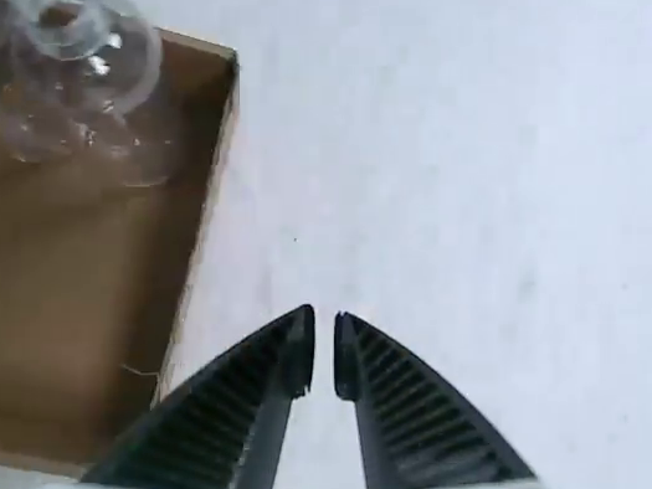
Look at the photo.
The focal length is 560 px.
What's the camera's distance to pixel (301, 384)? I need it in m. 0.127 meters
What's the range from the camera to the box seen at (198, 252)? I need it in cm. 25.0 centimeters
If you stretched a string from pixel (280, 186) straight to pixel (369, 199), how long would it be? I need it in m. 0.043 meters
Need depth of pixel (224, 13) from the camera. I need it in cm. 28.2 centimeters
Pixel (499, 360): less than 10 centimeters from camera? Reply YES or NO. NO
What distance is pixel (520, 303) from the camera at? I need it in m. 0.266 meters
